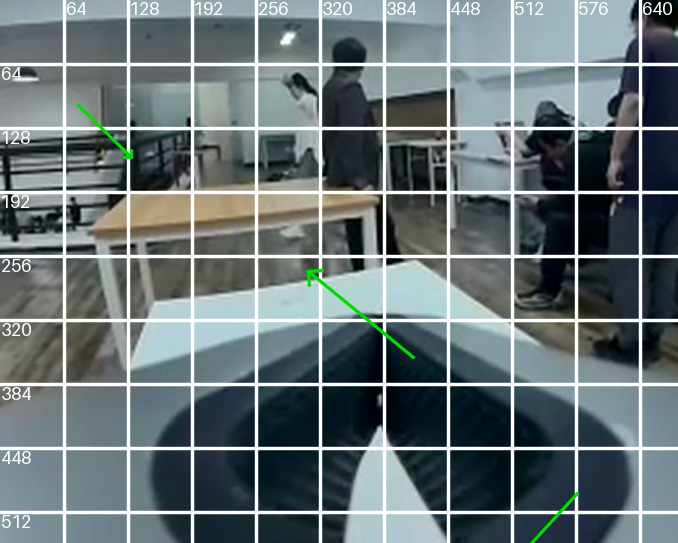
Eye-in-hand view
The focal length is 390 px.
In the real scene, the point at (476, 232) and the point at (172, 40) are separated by 3.8 meters, point to point.
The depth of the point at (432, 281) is 0.8 meters.
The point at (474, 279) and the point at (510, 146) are 1.0 meters apart.
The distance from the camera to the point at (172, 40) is 3.8 meters.
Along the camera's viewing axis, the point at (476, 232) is 3.1 meters out.
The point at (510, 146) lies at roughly 2.5 meters from the camera.
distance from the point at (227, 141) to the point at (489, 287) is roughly 3.6 meters
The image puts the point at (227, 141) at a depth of 4.5 meters.
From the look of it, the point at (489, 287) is 2.2 meters from the camera.
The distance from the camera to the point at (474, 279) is 2.4 meters.
